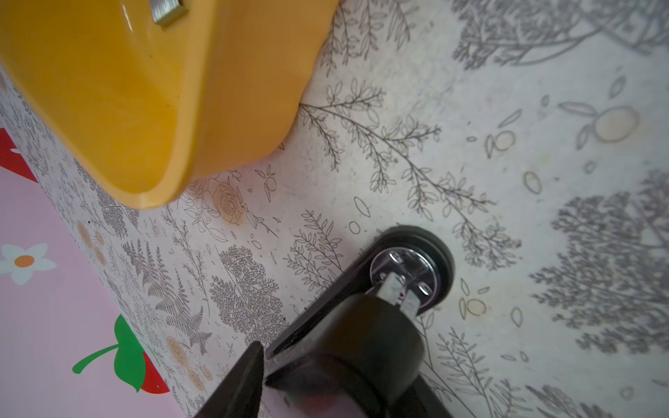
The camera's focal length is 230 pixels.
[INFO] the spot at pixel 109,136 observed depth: 4.3 in.
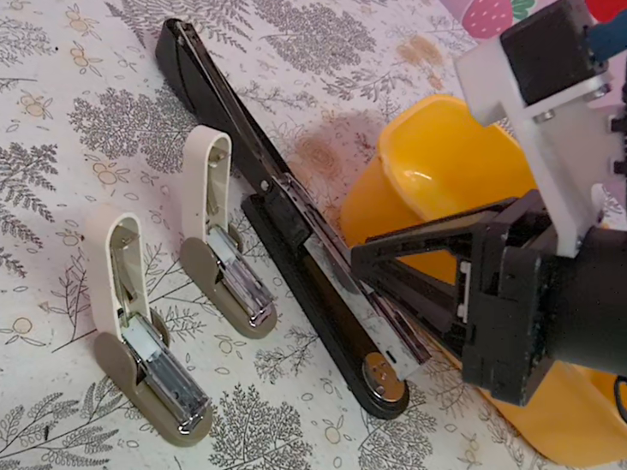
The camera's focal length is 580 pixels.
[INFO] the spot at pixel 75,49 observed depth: 14.8 in.
